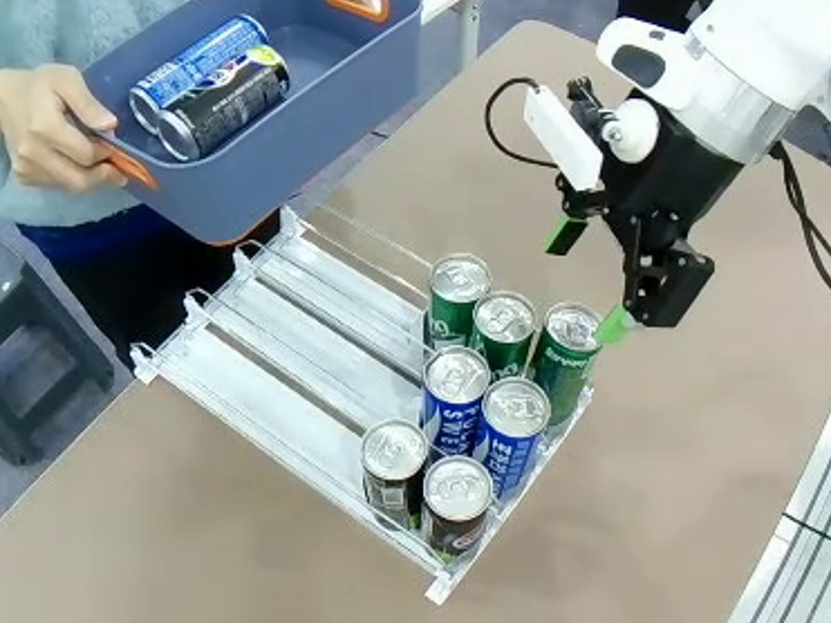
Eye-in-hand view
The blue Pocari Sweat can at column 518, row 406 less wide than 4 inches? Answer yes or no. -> Yes
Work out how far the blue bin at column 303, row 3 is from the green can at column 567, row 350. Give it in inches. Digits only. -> 17.8
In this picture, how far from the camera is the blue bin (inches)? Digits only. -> 29.8
